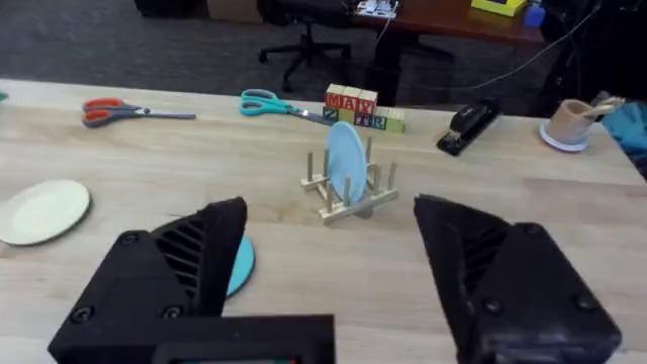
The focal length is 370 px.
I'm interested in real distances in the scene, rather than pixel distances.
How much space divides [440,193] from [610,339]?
49.0cm

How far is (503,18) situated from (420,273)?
130.1 cm

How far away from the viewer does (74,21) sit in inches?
121.85

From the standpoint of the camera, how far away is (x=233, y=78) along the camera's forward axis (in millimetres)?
2511

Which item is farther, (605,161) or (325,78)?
(325,78)

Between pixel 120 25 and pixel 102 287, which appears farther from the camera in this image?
pixel 120 25

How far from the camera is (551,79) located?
7.853 feet

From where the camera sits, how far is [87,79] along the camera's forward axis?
2.452 metres

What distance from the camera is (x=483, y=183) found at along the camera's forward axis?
23.43 inches

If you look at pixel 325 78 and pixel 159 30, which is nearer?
pixel 325 78

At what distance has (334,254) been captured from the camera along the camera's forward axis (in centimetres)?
48.7

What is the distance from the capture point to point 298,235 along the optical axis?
50.8 centimetres

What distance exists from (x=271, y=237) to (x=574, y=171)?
0.516 meters

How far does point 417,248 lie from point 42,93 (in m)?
0.770

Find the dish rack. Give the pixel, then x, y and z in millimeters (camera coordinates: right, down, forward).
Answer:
(347, 194), at (26, 24, 509)

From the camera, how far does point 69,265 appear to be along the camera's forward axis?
1.518 feet

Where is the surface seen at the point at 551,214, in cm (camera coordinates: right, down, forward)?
(33.3, 5.7, 55.2)

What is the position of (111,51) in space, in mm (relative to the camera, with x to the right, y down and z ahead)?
(-1605, -935, 2736)
